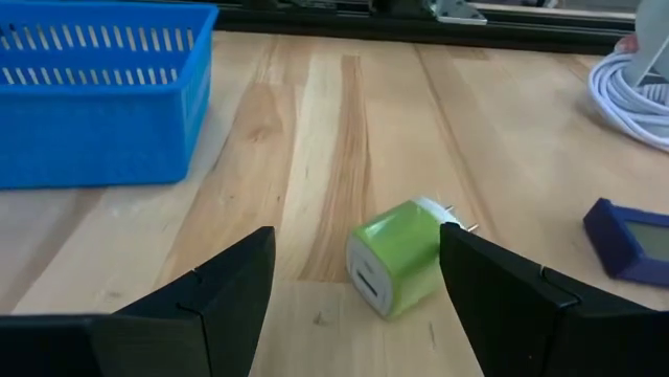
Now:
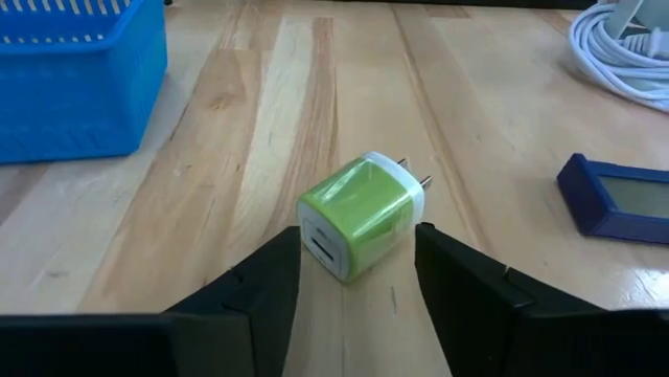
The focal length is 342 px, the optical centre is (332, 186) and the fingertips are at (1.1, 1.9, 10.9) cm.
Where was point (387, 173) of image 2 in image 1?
[434, 216]
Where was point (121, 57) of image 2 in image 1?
[184, 96]
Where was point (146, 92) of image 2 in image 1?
[194, 124]
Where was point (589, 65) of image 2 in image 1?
[608, 111]
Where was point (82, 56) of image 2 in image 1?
[151, 97]
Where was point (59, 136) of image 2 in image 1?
[116, 165]
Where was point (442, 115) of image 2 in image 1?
[469, 155]
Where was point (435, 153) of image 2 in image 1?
[464, 191]
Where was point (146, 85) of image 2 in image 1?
[195, 118]
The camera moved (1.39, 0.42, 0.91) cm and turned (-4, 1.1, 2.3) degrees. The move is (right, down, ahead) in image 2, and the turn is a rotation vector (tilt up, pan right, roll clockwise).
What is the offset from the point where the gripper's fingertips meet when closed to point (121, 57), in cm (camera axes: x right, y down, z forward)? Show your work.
Match in image 1: (184, 96)
Lens distortion: small
With the camera's turn undone = (184, 96) rotated by (4, -1.1, -2.3) degrees = (169, 75)
Shift in x = 169 − 121 = 48 px
Pixels from centre = 169 − 332 = -163 px
Depth = (focal length × move right − pixels from centre × move ahead) ÷ shift = (342 × 1.39 − (-163) × 0.91) ÷ 48 = (475.38 − (-148.33)) ÷ 48 = 623.71 ÷ 48 = 13.0 cm
Right of the camera = (x − centre x) × depth ÷ focal length = (121 − 332) × 13.0 ÷ 342 = -8.0 cm
Down from the camera = (y − centre y) × depth ÷ focal length = (57 − 186) × 13.0 ÷ 342 = -4.9 cm
From the fingertips = (right, down, depth) − fingertips = (-8.0, -4.9, 13.0) − (1.1, 1.9, 10.9) = (-9.1, -6.8, 2.1) cm
Is that point where the fingertips would close? no
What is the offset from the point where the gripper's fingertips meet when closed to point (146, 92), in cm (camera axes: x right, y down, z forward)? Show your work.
Match in image 1: (194, 124)
Lens distortion: small
With the camera's turn undone = (194, 124) rotated by (4, -1.1, -2.3) degrees = (181, 104)
Shift in x = 181 − 146 = 35 px
Pixels from centre = 181 − 332 = -151 px
Depth = (focal length × move right − pixels from centre × move ahead) ÷ shift = (342 × 1.39 − (-151) × 0.91) ÷ 35 = (475.38 − (-137.41)) ÷ 35 = 612.79 ÷ 35 = 17.5 cm
Right of the camera = (x − centre x) × depth ÷ focal length = (146 − 332) × 17.5 ÷ 342 = -9.5 cm
Down from the camera = (y − centre y) × depth ÷ focal length = (92 − 186) × 17.5 ÷ 342 = -4.8 cm
From the fingertips = (right, down, depth) − fingertips = (-9.5, -4.8, 17.5) − (1.1, 1.9, 10.9) = (-10.6, -6.7, 6.6) cm
Is that point where the fingertips would close? no
